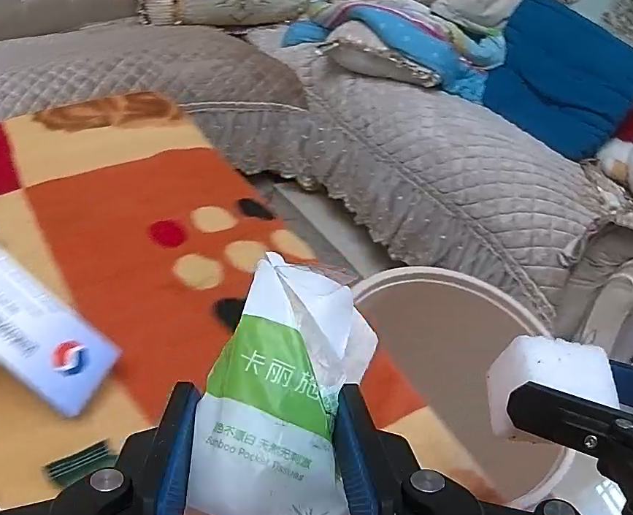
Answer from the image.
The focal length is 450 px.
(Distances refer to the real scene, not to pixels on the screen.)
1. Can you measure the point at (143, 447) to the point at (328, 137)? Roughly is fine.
Estimated: 116 centimetres.
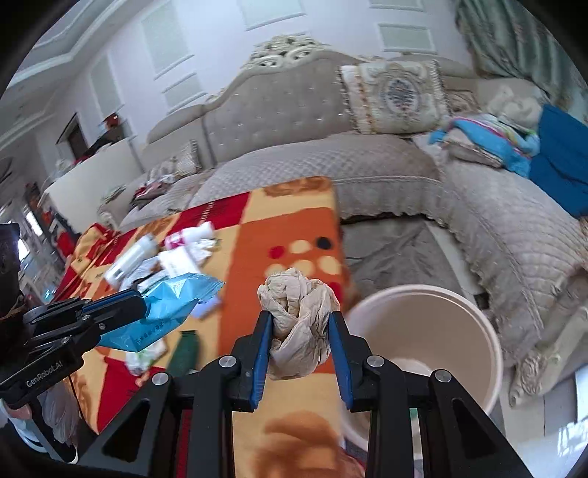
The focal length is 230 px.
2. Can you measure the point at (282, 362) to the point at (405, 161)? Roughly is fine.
Estimated: 109 centimetres.
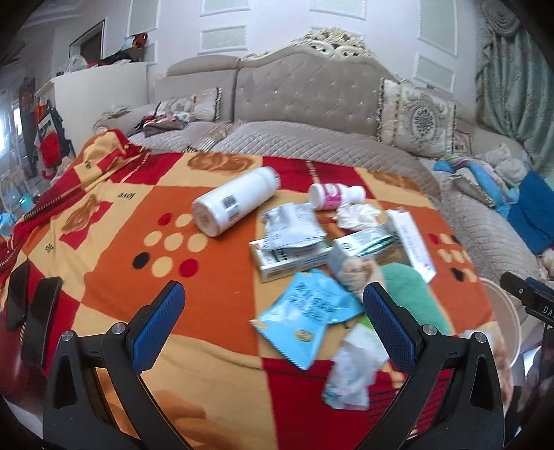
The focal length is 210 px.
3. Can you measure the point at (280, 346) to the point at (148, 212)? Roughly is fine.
Estimated: 34 centimetres.
